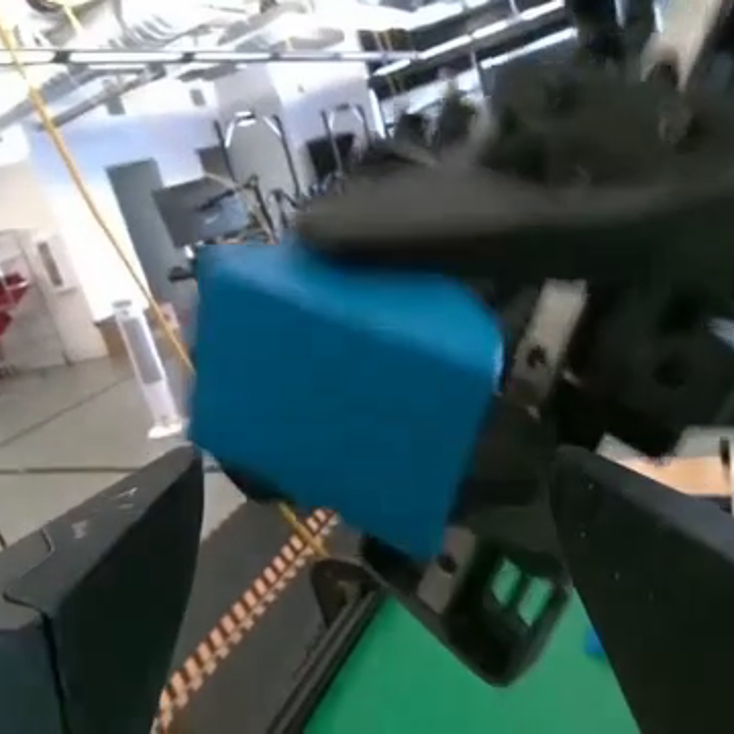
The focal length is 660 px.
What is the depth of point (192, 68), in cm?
523.1
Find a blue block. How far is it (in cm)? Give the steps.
Position in the image: (345, 355)
Edges: (195, 334), (478, 433)
Span in the image = √((478 − 195)² + (433 − 334)²) = 300 px
Physical span ≈ 3.8 cm
Depth = focal length × physical span / span in the image = 660 × 3.8 / 300 = 8.4 cm
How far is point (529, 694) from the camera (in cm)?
45.9
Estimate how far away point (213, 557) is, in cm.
261.2
